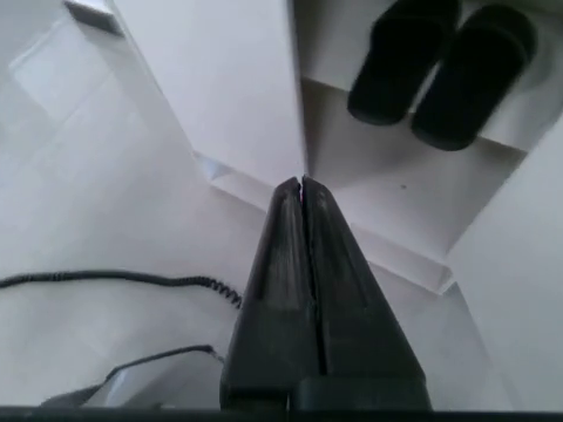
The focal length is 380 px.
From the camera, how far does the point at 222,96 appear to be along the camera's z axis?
58.3 cm

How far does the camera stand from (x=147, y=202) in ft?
3.03

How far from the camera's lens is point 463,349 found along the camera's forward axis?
700 mm

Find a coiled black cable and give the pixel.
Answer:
(102, 276)

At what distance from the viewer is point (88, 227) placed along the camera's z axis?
895 millimetres

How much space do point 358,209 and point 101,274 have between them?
574 millimetres

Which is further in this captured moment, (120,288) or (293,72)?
(120,288)

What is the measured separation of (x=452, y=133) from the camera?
18.32 inches

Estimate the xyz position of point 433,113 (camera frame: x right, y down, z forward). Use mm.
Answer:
(188, -122, 478)

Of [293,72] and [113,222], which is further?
[113,222]

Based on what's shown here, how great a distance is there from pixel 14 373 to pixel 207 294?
0.42 meters

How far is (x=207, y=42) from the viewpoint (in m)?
0.49

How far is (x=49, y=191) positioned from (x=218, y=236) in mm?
465

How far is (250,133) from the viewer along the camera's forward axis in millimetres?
640

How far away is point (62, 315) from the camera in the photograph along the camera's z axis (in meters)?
0.81

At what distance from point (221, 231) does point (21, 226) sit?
0.50m

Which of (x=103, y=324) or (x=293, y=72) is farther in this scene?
(x=103, y=324)

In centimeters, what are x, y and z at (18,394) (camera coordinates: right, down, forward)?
(-52.3, 36.5, 74.2)
